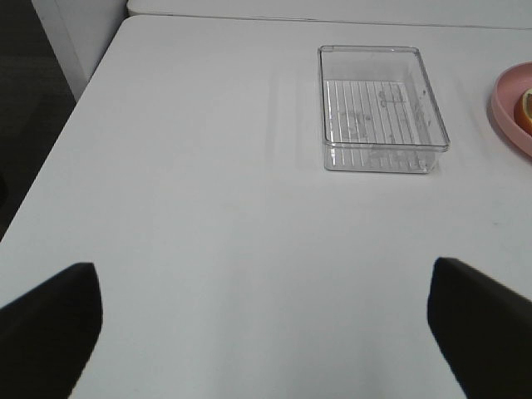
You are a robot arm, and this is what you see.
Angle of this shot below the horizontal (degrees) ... 52°
